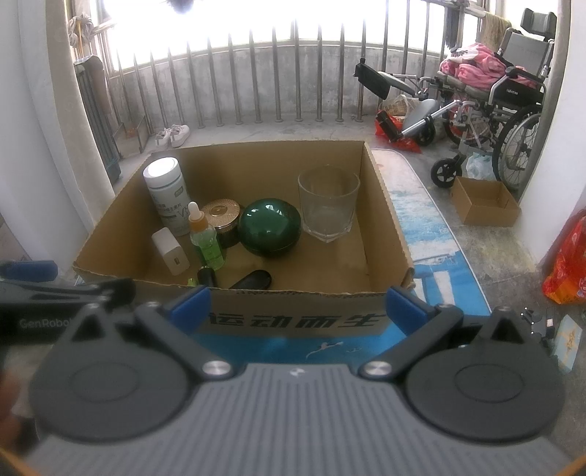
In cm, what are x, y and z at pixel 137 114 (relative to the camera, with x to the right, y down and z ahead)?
(-132.6, -92.6, 184.9)

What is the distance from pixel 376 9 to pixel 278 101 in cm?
99.5

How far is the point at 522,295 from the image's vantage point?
2.562 feet

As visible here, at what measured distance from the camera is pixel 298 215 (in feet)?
1.159

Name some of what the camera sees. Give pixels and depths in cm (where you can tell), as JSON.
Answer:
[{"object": "gold-lidded jar", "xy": [222, 212], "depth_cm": 36.0}, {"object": "small cardboard box", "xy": [485, 201]}, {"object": "clear glass", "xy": [328, 201]}, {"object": "wheelchair", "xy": [491, 106], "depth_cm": 92.8}, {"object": "white charger block", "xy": [170, 251], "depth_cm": 32.3}, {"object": "red bag", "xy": [566, 267]}]

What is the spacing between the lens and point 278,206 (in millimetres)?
343

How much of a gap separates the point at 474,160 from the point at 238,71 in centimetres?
161.9

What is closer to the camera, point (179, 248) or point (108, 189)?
point (179, 248)

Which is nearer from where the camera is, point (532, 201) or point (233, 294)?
point (233, 294)

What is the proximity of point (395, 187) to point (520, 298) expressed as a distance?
82.9 centimetres

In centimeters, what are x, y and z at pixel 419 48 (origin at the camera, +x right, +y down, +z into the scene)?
(85.6, -125.0, 149.9)

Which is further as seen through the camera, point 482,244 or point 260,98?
point 260,98

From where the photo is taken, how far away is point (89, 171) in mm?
927

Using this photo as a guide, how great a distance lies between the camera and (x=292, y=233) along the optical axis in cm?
33.8

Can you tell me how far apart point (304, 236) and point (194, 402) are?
0.347m

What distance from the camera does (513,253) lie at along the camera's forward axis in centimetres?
93.2

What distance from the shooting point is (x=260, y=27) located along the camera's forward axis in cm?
147.3

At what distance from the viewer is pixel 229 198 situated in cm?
41.3
